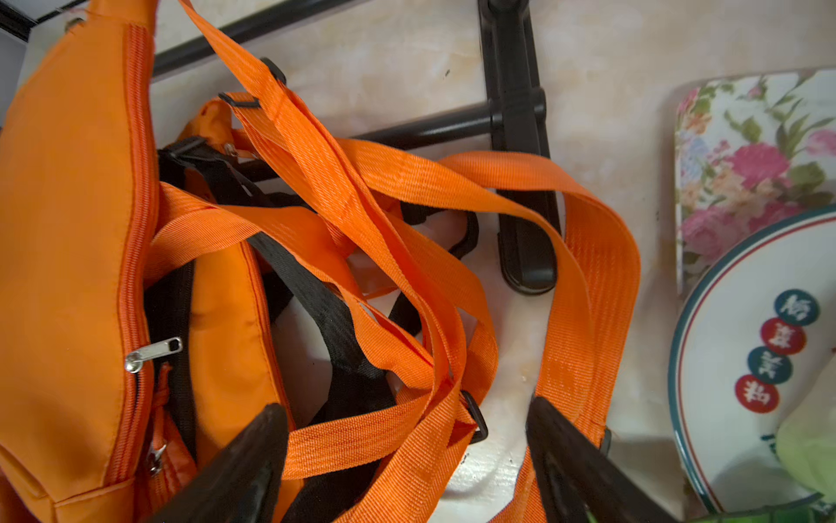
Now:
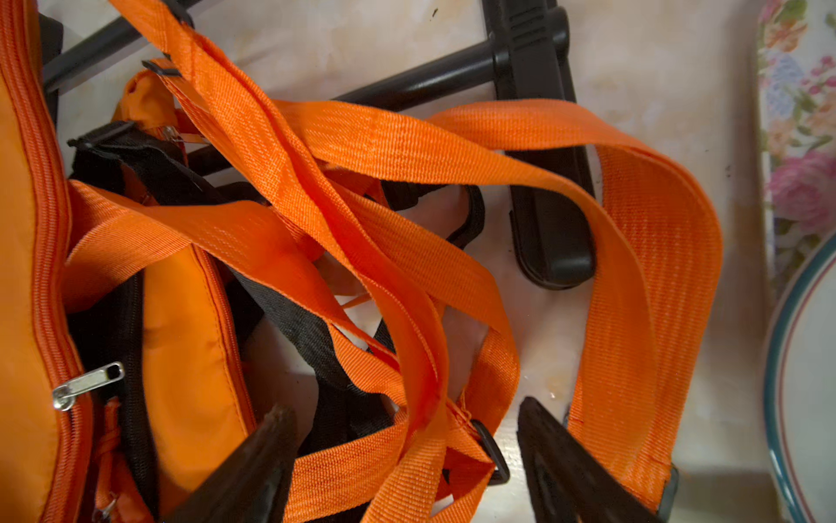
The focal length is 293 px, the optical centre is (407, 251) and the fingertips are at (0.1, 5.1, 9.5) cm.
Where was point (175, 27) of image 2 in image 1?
[272, 83]
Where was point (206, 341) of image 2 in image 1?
[244, 320]
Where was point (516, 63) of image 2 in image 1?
[507, 124]
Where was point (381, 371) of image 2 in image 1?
[392, 349]
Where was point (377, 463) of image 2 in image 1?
[391, 429]
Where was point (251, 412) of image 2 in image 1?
[280, 380]
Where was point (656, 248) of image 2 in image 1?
[599, 268]
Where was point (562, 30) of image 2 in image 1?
[541, 104]
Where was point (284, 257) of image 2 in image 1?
[326, 254]
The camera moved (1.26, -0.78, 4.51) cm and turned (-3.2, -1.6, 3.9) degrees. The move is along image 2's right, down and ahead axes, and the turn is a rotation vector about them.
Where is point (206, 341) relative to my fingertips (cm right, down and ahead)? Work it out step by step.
Same point in image 1: (244, 320)
Lens distortion: small
Corrected for the turn = (244, 320) rotated by (3.2, 1.6, -3.9) degrees = (261, 312)
Shift in x = 261 − 206 = 55 px
Pixels from centre = 261 − 407 = -146 px
Depth = (focal length × move right − pixels from centre × move ahead) / shift = (293 × 1.26 − (-146) × 4.51) / 55 = (369.18 − (-658.46)) / 55 = 1027.64 / 55 = 18.7 cm
Right of the camera ≈ -12.8 cm
Down from the camera ≈ 5.3 cm
Offset = (right, down, depth) − fingertips = (-12.8, 5.3, 18.7) − (0.1, 5.1, 9.5) = (-12.9, 0.2, 9.2) cm
Between the fingers? no
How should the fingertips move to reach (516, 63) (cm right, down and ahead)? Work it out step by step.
Same point in image 1: (507, 124)
Lens distortion: small
Corrected for the turn = (507, 124) rotated by (3.2, 1.6, -3.9) degrees = (509, 96)
Shift in y = 96 − 63 = 33 px
Pixels from centre = 96 − 251 = -155 px
Depth = (focal length × move down − pixels from centre × move ahead) / shift = (293 × (-0.78) − (-155) × 4.51) / 33 = (-228.54 − (-699.05)) / 33 = 470.51 / 33 = 14.3 cm
Right of the camera ≈ 5.3 cm
Down from the camera ≈ -8.6 cm
Offset = (right, down, depth) − fingertips = (5.3, -8.6, 14.3) − (0.1, 5.1, 9.5) = (5.2, -13.7, 4.8) cm
Between the fingers? no
